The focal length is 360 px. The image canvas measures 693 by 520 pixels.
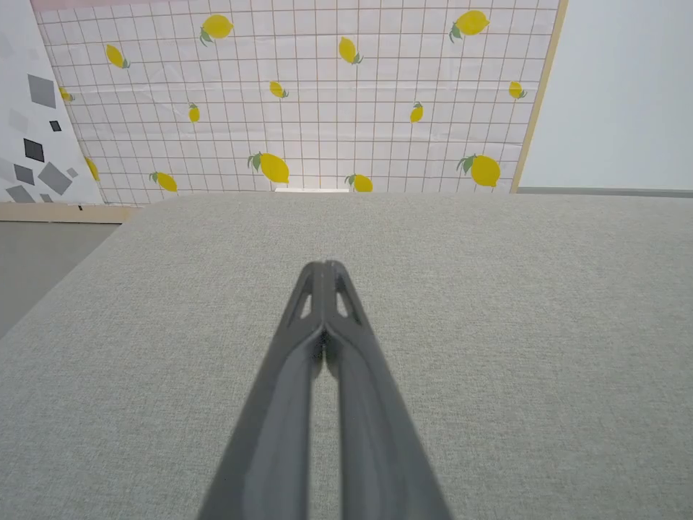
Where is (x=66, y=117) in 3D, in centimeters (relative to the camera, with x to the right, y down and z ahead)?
(-79.9, -40.8, 91.3)

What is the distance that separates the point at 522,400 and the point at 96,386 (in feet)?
0.999

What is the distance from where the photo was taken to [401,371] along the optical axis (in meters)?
0.262

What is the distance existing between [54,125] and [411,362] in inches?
47.43

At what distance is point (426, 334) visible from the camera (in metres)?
0.287

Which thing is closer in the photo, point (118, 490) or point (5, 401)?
point (118, 490)

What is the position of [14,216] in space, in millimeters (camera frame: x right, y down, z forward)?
(-1173, -153, 1121)

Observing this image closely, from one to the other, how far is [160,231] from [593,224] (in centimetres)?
52.4

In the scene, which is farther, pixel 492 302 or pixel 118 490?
pixel 492 302

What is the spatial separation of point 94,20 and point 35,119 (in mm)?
365

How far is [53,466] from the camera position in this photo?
0.675 ft

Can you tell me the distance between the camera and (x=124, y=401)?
0.792 feet

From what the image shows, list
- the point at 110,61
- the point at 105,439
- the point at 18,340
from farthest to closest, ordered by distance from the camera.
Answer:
the point at 110,61 → the point at 18,340 → the point at 105,439

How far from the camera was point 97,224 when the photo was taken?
44.94 inches

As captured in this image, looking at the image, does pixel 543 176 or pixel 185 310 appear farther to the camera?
pixel 543 176

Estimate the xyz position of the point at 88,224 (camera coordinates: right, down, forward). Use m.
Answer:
(-0.894, -0.121, 1.140)

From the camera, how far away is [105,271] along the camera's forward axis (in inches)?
14.52

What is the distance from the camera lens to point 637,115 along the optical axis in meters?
1.067

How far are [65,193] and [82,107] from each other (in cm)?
32.3

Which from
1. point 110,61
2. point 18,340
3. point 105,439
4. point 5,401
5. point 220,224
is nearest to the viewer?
point 105,439

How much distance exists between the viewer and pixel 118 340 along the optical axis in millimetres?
285

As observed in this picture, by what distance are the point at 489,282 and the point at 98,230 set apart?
1.234m

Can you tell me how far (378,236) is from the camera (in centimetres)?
40.0
